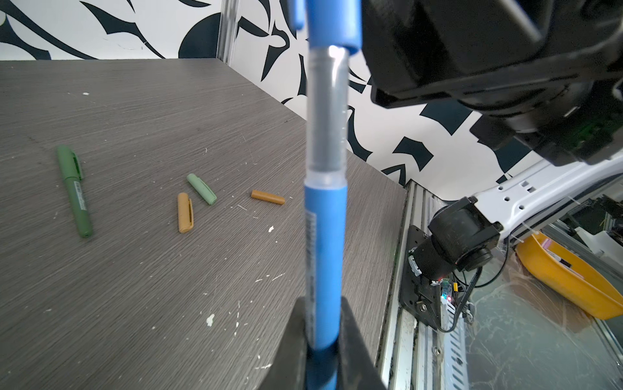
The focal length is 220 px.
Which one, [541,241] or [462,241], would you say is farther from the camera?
[541,241]

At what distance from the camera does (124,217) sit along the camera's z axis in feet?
0.873

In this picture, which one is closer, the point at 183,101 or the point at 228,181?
the point at 228,181

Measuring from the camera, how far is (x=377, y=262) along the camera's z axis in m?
0.389

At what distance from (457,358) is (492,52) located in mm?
403

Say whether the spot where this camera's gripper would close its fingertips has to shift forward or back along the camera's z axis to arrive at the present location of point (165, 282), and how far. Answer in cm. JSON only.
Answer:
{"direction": "forward", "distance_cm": 14.5}

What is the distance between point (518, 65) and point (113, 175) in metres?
0.413

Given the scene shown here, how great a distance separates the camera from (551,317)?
483mm

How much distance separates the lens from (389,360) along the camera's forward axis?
11.14 inches

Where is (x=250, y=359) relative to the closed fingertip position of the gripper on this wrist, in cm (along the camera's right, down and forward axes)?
(-7.0, 11.7, 13.1)

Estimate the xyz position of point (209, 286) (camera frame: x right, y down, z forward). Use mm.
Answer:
(-129, 109, 254)

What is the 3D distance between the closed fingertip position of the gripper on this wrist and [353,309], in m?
0.248

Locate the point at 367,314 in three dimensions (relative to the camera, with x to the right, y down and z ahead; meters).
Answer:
(0.069, 0.173, 0.314)

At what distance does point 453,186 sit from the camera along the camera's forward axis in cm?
63.5

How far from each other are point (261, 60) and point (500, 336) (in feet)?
2.871

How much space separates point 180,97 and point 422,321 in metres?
0.616

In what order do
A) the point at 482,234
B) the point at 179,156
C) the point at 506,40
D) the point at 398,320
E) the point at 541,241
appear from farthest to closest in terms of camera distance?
1. the point at 541,241
2. the point at 179,156
3. the point at 398,320
4. the point at 482,234
5. the point at 506,40

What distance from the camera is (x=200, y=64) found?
0.623 meters

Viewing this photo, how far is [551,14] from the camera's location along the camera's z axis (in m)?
0.061

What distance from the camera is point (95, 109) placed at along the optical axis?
358 millimetres

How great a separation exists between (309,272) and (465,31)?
81 mm

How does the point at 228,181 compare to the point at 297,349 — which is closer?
the point at 297,349

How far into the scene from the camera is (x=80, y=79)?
39.1cm

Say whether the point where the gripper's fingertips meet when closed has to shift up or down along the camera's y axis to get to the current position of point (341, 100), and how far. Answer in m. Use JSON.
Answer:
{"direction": "up", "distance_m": 0.070}

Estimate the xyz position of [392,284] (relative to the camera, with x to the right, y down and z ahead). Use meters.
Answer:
(0.125, 0.158, 0.374)

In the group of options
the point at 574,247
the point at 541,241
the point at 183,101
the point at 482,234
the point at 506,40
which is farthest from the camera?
the point at 574,247

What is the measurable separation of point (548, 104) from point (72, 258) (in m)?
0.408
